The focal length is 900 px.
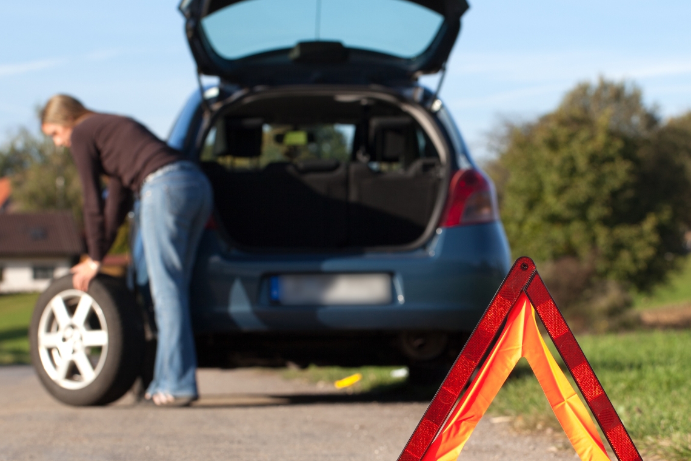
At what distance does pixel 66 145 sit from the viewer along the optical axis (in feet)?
15.9

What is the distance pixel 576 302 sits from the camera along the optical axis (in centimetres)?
3587

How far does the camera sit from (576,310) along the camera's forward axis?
114ft

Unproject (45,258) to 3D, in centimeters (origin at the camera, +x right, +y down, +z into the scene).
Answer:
(-2485, 234, 7418)

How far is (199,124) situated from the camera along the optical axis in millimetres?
4820

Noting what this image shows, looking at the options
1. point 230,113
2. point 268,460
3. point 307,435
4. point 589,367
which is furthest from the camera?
point 230,113

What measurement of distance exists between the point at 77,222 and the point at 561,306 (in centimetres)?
4947

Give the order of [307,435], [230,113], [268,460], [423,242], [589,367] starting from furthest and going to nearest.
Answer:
[230,113]
[423,242]
[307,435]
[268,460]
[589,367]

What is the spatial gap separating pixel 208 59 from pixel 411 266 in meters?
1.62

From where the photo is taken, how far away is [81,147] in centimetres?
458

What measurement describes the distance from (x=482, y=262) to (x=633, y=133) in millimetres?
49555

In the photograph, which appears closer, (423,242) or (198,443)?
(198,443)

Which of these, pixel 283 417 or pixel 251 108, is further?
pixel 251 108

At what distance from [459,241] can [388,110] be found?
1.83 metres

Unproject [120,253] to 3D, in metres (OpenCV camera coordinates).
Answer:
(-17.07, 1.77, 68.04)

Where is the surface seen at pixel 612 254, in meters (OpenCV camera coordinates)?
(11.85, 1.06, 39.83)

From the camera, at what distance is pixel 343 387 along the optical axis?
22.5 ft

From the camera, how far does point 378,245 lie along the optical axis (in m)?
4.99

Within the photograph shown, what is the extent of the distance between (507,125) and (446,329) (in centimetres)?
5217

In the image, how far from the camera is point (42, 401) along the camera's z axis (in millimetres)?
5127

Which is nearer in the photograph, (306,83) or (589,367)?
(589,367)

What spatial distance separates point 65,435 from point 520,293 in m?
2.22

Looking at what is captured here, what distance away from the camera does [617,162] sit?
133 ft
